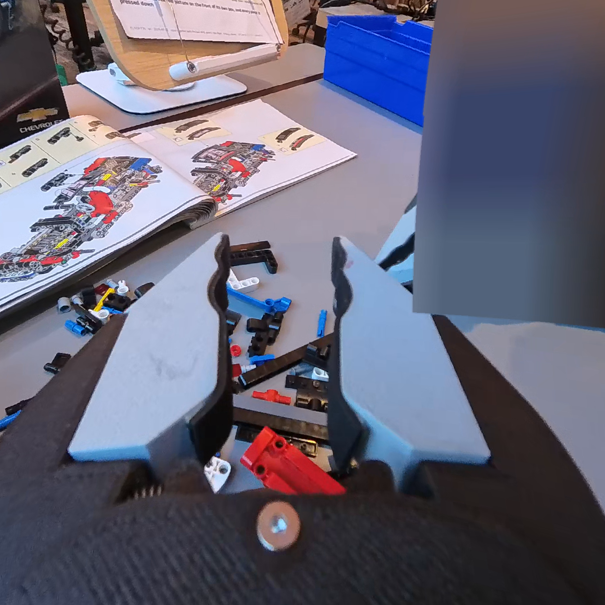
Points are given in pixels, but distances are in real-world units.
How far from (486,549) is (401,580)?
12 millimetres

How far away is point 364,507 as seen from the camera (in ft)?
0.180

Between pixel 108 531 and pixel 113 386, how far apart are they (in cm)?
2.9

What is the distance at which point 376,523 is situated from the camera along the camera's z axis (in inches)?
2.11

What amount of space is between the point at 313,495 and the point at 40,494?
43mm

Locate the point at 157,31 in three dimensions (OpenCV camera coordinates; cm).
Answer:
(-16.2, -30.3, 36.9)

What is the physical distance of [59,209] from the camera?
0.928 feet

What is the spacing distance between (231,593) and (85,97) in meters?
0.604

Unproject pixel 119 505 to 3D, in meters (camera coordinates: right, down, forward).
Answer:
(-0.029, 0.031, 0.057)

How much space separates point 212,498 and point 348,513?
2.0cm

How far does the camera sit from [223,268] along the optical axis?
113 mm

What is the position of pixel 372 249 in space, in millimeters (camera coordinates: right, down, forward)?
(66, -54, 355)

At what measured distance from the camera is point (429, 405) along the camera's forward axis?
0.074 metres

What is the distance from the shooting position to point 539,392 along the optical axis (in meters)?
0.280

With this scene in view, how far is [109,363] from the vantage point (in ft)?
0.255

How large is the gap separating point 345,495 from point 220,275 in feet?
0.225

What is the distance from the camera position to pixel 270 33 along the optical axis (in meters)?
0.513

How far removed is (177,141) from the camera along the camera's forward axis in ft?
1.358
